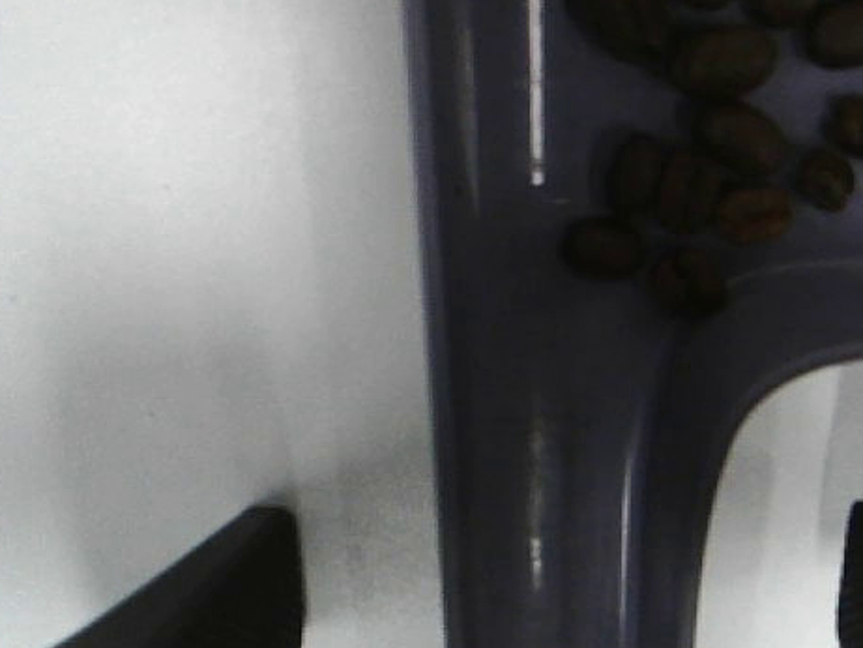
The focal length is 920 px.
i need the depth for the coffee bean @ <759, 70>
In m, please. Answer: 0.118 metres
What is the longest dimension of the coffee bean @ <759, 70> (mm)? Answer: 14 millimetres
